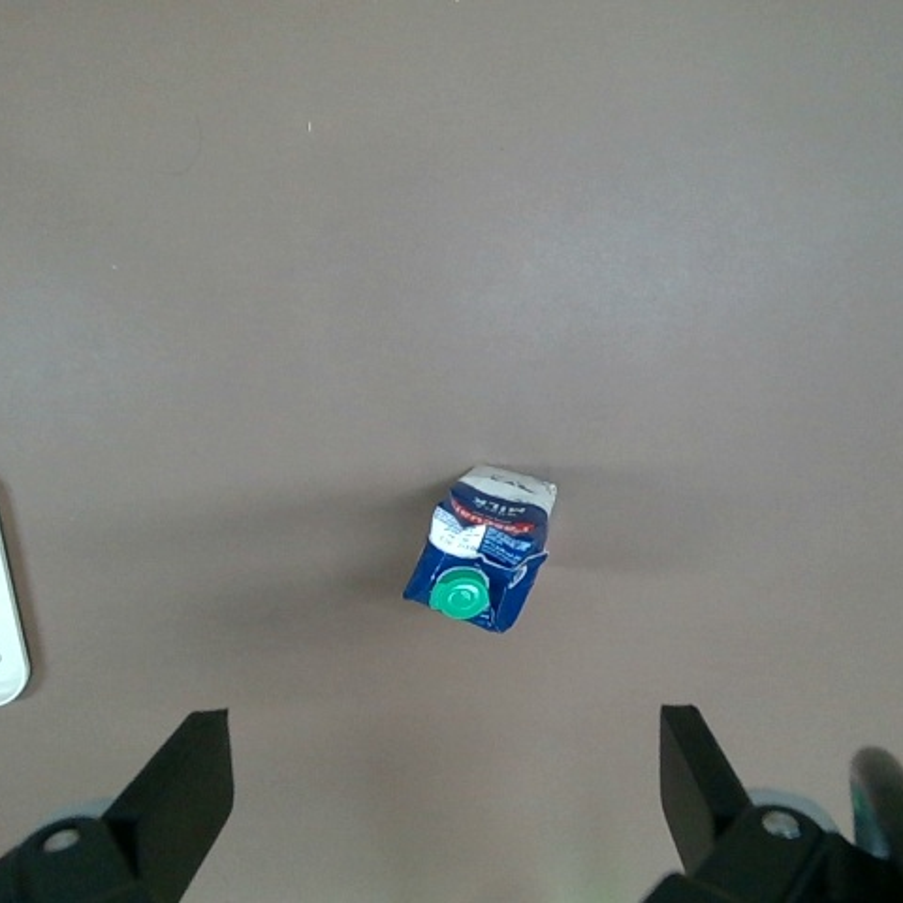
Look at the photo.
Prompt: what sideways move puts the gripper in line with the milk (centimetres)?
Response: Right 0.9 cm

Prompt: From the fingertips, how far forward (along the gripper axis) is the milk (centimetres)?
Response: 26.6 cm

